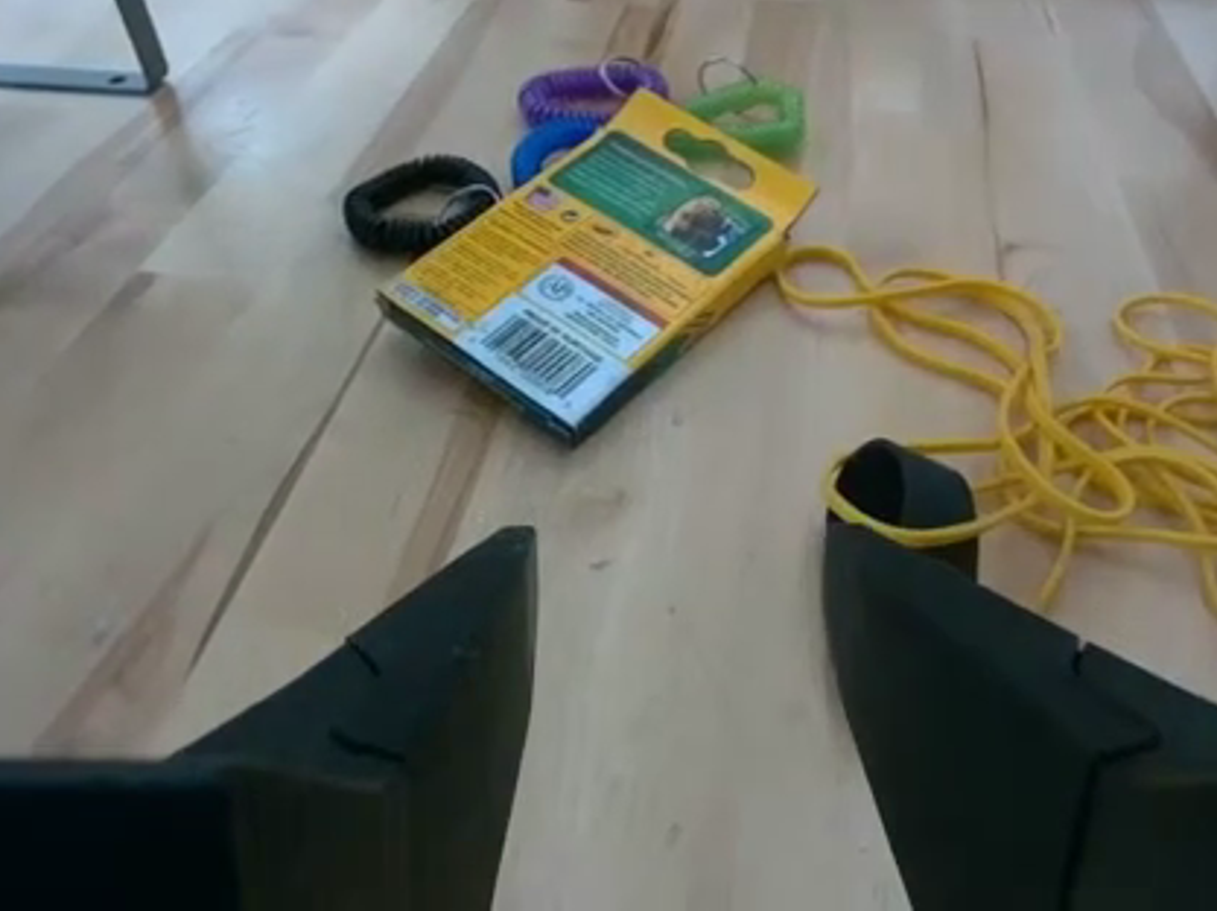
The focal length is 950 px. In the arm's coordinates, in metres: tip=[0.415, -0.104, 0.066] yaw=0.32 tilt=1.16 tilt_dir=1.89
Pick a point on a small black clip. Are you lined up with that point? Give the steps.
Small black clip: pixel (900, 491)
Where the gripper would land if it went straight down: (661, 846)
Offset right in the picture ≈ 0.052 m
Offset up in the picture ≈ 0.061 m
Picture right, in the arm's axes = (cos(yaw), sin(yaw)) = (cos(0.32), sin(0.32)) = (0.949, 0.315)
Picture up, in the arm's axes = (-sin(yaw), cos(yaw)) = (-0.315, 0.949)
Move = offset right × picture right + offset up × picture up = 0.052 × (0.949, 0.315) + 0.061 × (-0.315, 0.949) = (0.030, 0.074) m
New position = tip + move = (0.415, -0.104) + (0.030, 0.074) = (0.445, -0.030) m
Length of the move = √(0.030² + 0.074²) = 0.080 m
Lined up (within 0.02 m)? 0.080 ≥ 0.02, so no
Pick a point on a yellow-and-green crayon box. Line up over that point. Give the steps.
Yellow-and-green crayon box: pixel (599, 267)
Where the gripper would land if it went straight down: (661, 846)
Offset right in the picture ≈ -0.010 m
Offset up in the picture ≈ 0.150 m
Picture right, in the arm's axes = (cos(yaw), sin(yaw)) = (cos(0.32), sin(0.32)) = (0.949, 0.315)
Picture up, in the arm's axes = (-sin(yaw), cos(yaw)) = (-0.315, 0.949)
Move = offset right × picture right + offset up × picture up = -0.010 × (0.949, 0.315) + 0.150 × (-0.315, 0.949) = (-0.057, 0.139) m
New position = tip + move = (0.415, -0.104) + (-0.057, 0.139) = (0.358, 0.035) m
Length of the move = √((-0.057)² + 0.139²) = 0.150 m
Lined up before the move (within 0.02 m)? 0.150 ≥ 0.02, so no
